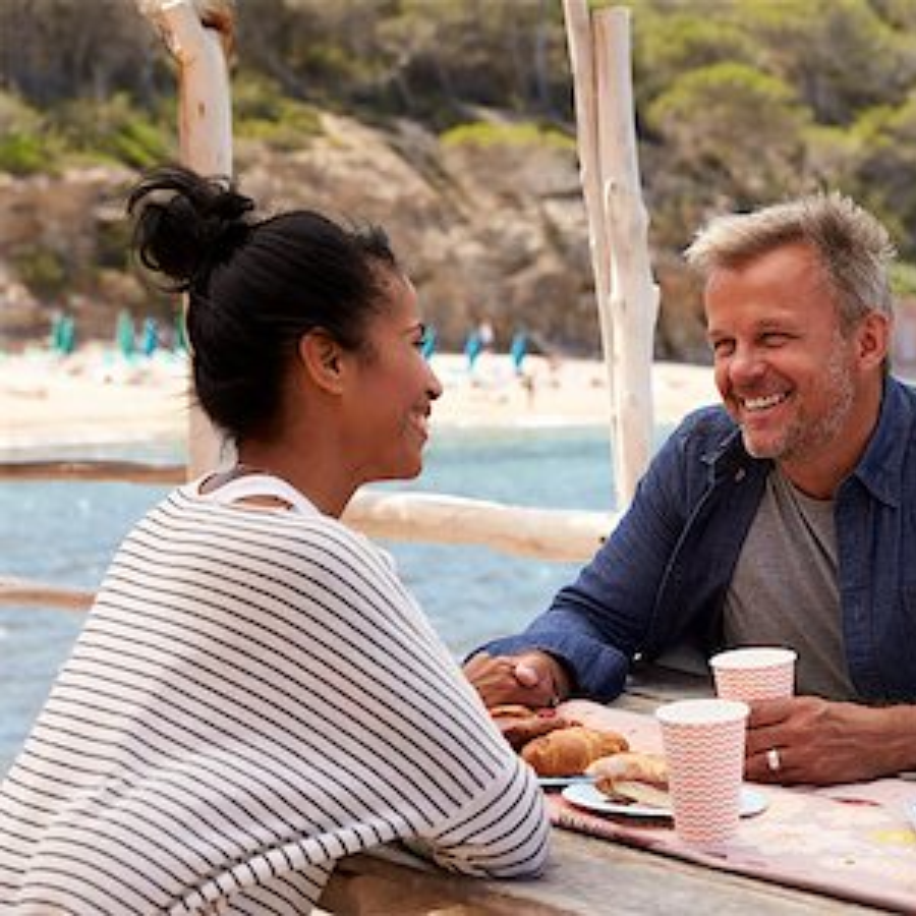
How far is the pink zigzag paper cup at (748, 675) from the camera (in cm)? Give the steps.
Endpoints: (712, 680), (795, 667)
Real size ~ 7.8 cm
Apparent size = sqrt((795 - 712)**2 + (680 - 667)**2) = 84 px
Focal length ~ 2060 px
Distance = focal length * real size / apparent size = 2060 * 7.8 / 84 = 191.3 cm
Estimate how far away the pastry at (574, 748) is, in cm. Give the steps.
Endpoints: (534, 771), (620, 734)
Real size ~ 8.9 cm
Apparent size = sqrt((620 - 534)**2 + (771 - 734)**2) = 94 px
Distance = focal length * real size / apparent size = 2060 * 8.9 / 94 = 195.0 cm
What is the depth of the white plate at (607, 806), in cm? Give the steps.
Endpoints: (562, 797), (767, 806)
Real size ~ 18.1 cm
Apparent size = sqrt((767 - 562)**2 + (806 - 797)**2) = 205 px
Distance = focal length * real size / apparent size = 2060 * 18.1 / 205 = 181.9 cm
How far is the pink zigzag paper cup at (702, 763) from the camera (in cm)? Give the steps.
Endpoints: (702, 698), (702, 846)
Real size ~ 12.1 cm
Apparent size = 846 - 698 = 148 px
Distance = focal length * real size / apparent size = 2060 * 12.1 / 148 = 168.4 cm
